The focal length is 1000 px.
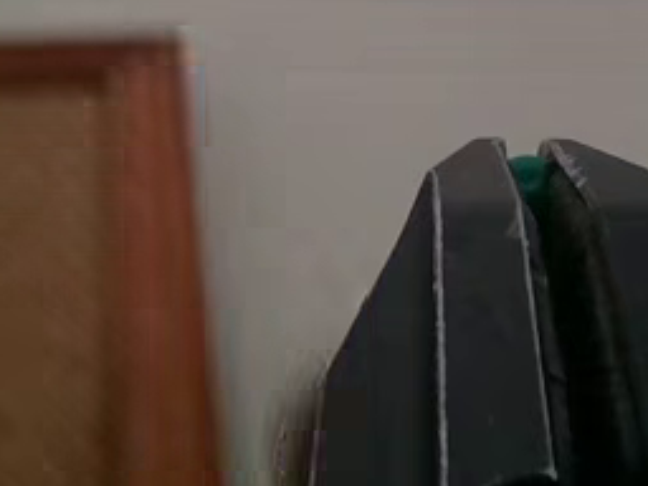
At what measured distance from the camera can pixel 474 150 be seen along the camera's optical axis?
0.092m

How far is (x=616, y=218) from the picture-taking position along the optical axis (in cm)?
7.5

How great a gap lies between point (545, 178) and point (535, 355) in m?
0.025

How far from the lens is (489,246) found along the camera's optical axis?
0.245ft

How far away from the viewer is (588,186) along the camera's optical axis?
0.080m

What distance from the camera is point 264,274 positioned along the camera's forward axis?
0.207m

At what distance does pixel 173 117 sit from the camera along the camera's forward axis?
222 mm

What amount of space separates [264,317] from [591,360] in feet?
0.448

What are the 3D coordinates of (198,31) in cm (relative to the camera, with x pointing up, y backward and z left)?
(5.4, -25.4, 3.2)

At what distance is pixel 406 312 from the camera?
72 millimetres

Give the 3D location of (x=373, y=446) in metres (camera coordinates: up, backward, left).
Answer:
(-0.012, -0.063, -0.003)

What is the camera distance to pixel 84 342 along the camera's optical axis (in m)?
0.185

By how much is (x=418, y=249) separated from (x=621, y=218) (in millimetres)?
15

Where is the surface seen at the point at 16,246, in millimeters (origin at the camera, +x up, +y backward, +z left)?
(0, -196, 59)

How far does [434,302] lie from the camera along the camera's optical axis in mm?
72

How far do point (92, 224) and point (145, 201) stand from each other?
11 millimetres
